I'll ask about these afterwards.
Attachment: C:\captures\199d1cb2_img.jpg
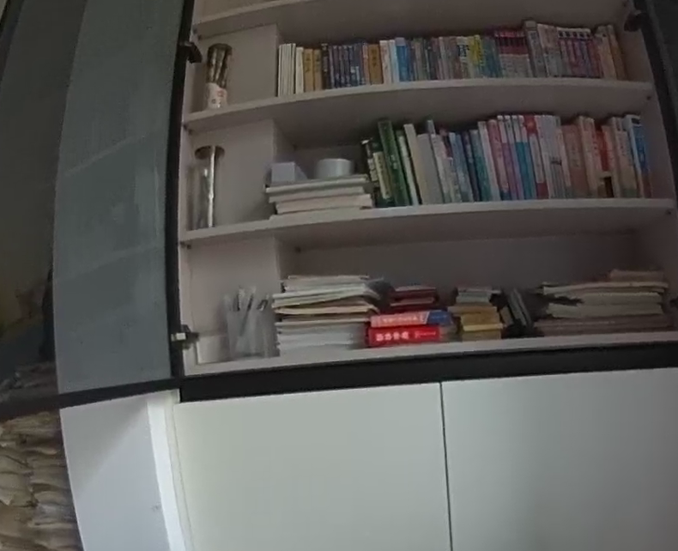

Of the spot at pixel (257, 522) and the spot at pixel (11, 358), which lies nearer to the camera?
spot at pixel (11, 358)
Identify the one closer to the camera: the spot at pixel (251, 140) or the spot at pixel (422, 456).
spot at pixel (422, 456)
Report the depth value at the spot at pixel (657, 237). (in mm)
1002
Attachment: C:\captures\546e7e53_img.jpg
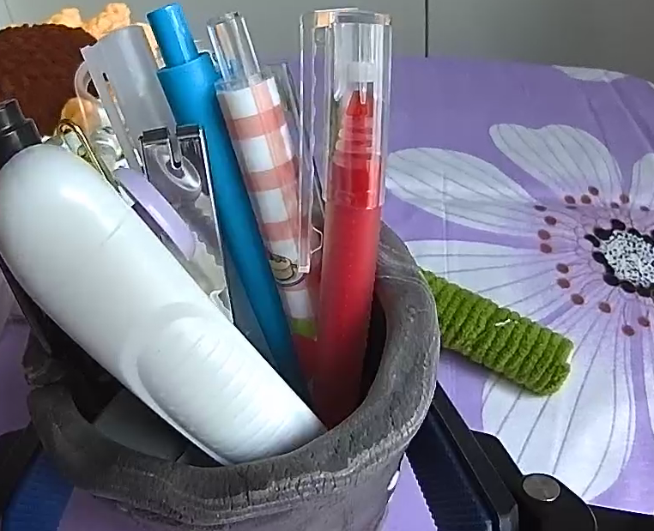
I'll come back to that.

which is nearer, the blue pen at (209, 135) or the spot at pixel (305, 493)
spot at pixel (305, 493)
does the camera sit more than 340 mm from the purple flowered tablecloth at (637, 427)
No.
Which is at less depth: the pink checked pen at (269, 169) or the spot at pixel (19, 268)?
spot at pixel (19, 268)
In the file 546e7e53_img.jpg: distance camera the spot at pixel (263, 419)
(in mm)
71
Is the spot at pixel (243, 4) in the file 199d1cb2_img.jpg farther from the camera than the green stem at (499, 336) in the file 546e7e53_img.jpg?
Yes.
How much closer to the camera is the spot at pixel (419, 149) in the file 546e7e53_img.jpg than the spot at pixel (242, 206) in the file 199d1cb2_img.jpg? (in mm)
809
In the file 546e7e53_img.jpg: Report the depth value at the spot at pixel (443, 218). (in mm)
248
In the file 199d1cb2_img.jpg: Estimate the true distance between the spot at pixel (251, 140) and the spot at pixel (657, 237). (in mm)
895
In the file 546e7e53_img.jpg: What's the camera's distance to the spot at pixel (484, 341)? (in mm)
178
